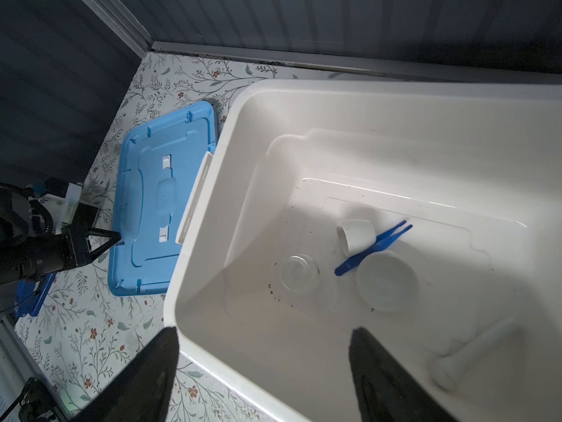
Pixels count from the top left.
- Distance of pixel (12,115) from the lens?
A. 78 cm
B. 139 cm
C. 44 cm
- C
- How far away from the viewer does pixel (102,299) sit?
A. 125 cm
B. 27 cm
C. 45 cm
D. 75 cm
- C
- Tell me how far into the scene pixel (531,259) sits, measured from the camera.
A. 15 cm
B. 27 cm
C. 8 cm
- B
